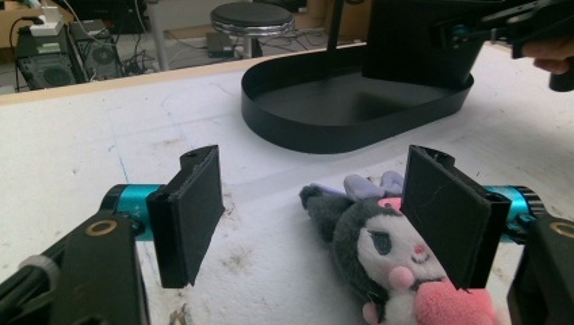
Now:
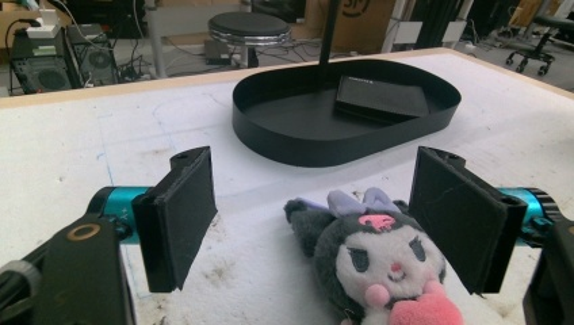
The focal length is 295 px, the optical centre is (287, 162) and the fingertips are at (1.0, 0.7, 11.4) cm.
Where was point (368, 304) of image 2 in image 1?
[392, 287]
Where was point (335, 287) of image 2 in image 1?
[356, 271]
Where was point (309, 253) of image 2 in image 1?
[327, 239]
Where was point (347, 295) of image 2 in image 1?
[369, 279]
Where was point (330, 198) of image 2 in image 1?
[347, 182]
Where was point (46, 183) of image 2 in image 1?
[61, 176]
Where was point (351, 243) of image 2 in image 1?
[372, 226]
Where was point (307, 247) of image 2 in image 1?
[326, 232]
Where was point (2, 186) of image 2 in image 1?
[17, 179]
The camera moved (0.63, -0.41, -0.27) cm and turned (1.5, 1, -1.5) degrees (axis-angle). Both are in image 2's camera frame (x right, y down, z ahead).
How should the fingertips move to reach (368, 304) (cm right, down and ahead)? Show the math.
In image 1: (392, 287)
Lens distortion: small
Without the rotation = (392, 287) rotated by (-1.5, -1, 1.5) degrees = (384, 298)
Shift in x = 384 - 368 = 16 px
Pixels from centre = 384 - 287 = 97 px
Depth = (focal length * move right - pixels from centre * move ahead) / shift = (295 * 0.63 - 97 * (-0.27)) / 16 = (185.85 - (-26.19)) / 16 = 212.04 / 16 = 13.3 cm
Right of the camera = (x - centre x) * depth / focal length = (368 - 287) * 13.3 / 295 = 3.7 cm
Down from the camera = (y - centre y) * depth / focal length = (304 - 162) * 13.3 / 295 = 6.4 cm
From the fingertips = (right, down, depth) - fingertips = (3.7, 6.4, 13.3) - (1.0, 0.7, 11.4) = (2.7, 5.7, 1.9) cm
Is that point where the fingertips would close? no
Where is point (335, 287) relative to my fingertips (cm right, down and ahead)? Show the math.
In image 1: (356, 271)
Lens distortion: small, but the point shifts too little to triangulate reliably
Depth by eye: about 14.2 cm
Right of the camera = (x - centre x) * depth / focal length = (335 - 287) * 14.2 / 295 = 2.3 cm
Down from the camera = (y - centre y) * depth / focal length = (287 - 162) * 14.2 / 295 = 6.0 cm
From the fingertips = (right, down, depth) - fingertips = (2.3, 6.0, 14.2) - (1.0, 0.7, 11.4) = (1.3, 5.3, 2.8) cm
Is that point where the fingertips would close? no
